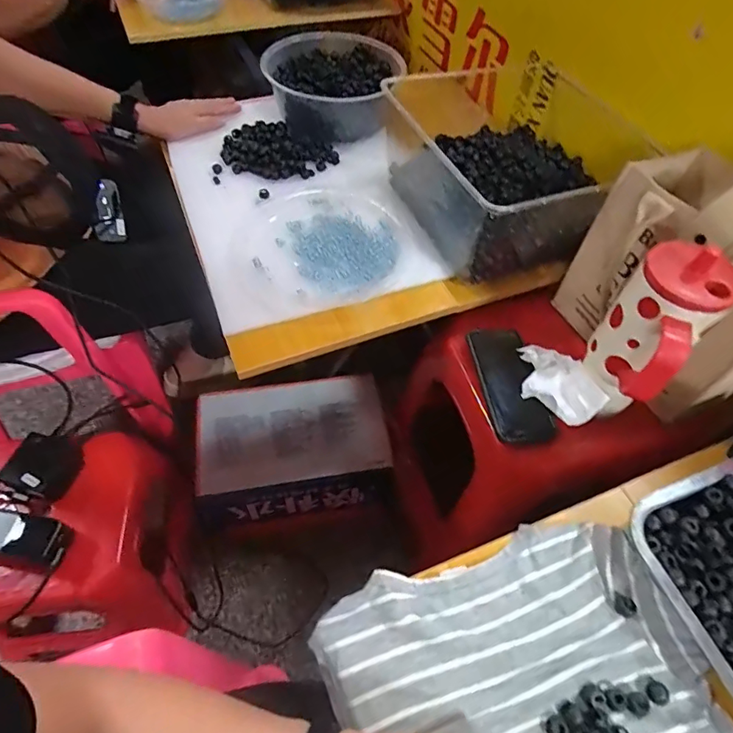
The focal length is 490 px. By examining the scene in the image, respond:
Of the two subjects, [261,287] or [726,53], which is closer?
[261,287]

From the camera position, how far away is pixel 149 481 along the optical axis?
0.80 metres

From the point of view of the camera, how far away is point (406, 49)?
115.2 cm

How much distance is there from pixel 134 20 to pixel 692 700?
4.130ft

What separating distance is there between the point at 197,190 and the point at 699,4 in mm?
1335

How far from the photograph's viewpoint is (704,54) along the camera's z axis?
1.29m

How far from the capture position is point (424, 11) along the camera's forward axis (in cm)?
103.6

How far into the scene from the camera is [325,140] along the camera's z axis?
815 millimetres

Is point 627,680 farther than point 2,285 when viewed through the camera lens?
No

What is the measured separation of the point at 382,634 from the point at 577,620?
0.16 m

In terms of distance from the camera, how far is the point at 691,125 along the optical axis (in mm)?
1421

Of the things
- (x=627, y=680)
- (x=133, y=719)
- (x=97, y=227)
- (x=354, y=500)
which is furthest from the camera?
(x=354, y=500)

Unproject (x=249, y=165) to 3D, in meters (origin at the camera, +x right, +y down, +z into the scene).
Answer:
(-0.182, -0.312, 0.756)

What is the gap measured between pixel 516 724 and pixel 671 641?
0.469 ft

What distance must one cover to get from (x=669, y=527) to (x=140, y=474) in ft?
2.41

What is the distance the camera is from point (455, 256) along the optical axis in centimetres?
66.4

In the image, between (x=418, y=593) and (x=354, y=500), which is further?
(x=354, y=500)

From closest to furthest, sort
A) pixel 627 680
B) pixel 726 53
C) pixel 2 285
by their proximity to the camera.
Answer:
pixel 627 680 → pixel 2 285 → pixel 726 53

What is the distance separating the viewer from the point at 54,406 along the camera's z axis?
3.422ft

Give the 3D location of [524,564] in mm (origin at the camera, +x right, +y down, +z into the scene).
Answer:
(136, 170, 418)

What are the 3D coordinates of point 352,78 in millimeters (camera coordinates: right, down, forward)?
(-24, -505, 853)

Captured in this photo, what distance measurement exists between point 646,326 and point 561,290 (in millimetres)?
221

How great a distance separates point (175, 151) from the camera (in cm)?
81.0
